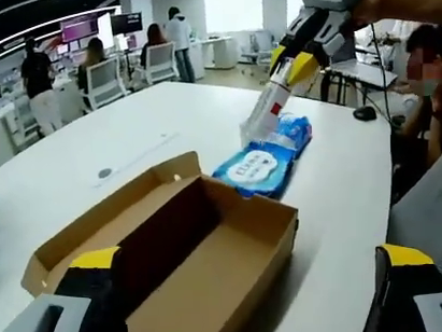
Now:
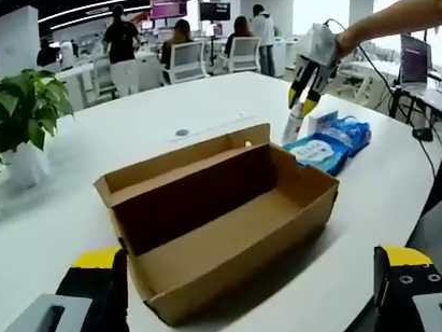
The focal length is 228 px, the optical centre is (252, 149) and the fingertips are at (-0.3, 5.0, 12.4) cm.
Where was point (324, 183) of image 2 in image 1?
[281, 215]
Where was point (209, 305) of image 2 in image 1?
out of view
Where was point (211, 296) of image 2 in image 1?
out of view
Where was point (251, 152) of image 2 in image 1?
[184, 191]
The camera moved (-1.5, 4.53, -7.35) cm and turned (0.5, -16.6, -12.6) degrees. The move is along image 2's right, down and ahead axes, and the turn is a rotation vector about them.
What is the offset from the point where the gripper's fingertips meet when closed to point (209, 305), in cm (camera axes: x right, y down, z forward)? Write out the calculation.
Match in image 1: out of view, so can't triangulate
Depth ≈ 22.4 cm
Right of the camera ≈ -5.2 cm
Down from the camera ≈ 18.8 cm
From the fingertips = (right, down, depth) − fingertips = (-5.2, 18.8, 22.4) − (-0.3, 5.0, 12.4) = (-4.9, 13.8, 10.0) cm
Between the fingers? no
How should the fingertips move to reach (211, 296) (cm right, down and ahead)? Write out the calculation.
Match in image 1: out of view, so can't triangulate
Depth ≈ 21.6 cm
Right of the camera ≈ -4.7 cm
Down from the camera ≈ 16.7 cm
From the fingertips = (right, down, depth) − fingertips = (-4.7, 16.7, 21.6) − (-0.3, 5.0, 12.4) = (-4.4, 11.7, 9.2) cm
Between the fingers? no
